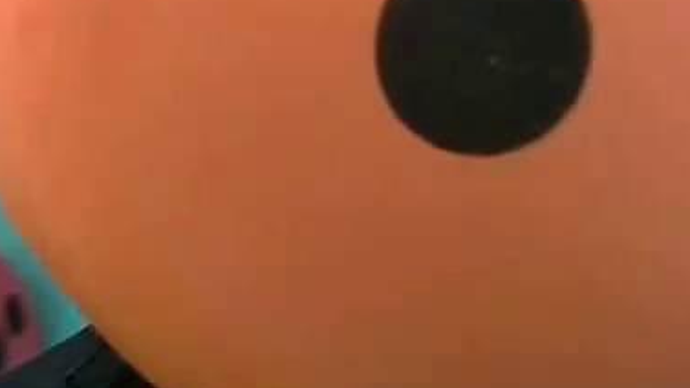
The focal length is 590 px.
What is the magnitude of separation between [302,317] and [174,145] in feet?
0.063

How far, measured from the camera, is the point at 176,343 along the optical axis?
0.055 m

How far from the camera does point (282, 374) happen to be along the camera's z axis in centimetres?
5.5

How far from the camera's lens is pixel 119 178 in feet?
0.168

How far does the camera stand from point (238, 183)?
0.052 m

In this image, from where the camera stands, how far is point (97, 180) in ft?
0.168

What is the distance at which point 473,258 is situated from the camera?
0.053m

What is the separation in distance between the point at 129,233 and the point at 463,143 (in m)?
0.030

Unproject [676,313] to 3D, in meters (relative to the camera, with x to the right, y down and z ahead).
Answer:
(0.029, 0.010, 0.053)

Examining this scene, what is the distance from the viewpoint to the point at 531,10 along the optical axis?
5.0cm

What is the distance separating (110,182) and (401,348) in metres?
0.030

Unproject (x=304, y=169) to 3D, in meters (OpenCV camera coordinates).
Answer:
(-0.004, -0.002, 0.051)

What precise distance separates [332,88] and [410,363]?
0.085 ft

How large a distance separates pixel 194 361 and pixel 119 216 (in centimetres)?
1.5

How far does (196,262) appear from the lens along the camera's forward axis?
0.174 feet

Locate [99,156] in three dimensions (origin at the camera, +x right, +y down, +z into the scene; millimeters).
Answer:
(-21, -3, 51)

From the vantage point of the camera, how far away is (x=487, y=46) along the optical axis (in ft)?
0.164

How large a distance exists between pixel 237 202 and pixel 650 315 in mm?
38
